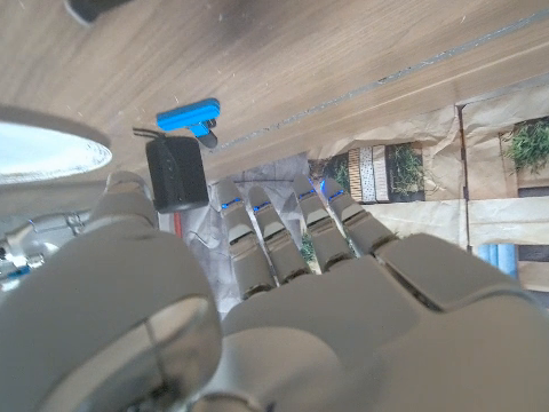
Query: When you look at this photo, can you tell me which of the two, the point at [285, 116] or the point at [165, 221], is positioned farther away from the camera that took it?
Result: point at [165, 221]
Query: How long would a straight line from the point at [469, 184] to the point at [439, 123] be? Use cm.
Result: 13.1
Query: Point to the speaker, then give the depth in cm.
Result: [176, 176], 39.5 centimeters
